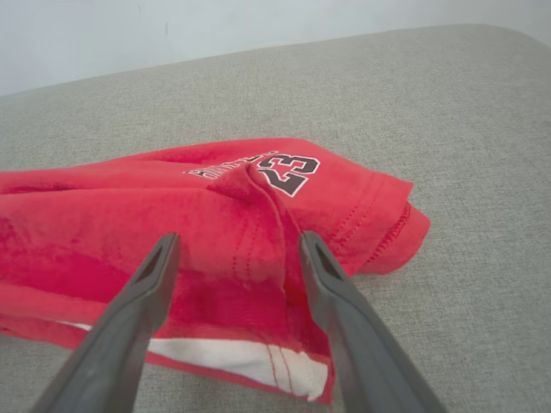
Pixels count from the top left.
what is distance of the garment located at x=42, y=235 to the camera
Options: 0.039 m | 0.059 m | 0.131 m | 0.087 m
0.131 m
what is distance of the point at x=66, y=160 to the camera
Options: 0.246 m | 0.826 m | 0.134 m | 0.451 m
0.246 m
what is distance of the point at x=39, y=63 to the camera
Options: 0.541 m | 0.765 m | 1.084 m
0.541 m
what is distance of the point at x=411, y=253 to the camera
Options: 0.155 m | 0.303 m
0.155 m
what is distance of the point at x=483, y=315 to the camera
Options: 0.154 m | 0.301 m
0.154 m
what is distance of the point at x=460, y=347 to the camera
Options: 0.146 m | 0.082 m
0.146 m
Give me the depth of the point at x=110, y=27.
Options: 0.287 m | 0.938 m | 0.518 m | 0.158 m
0.518 m
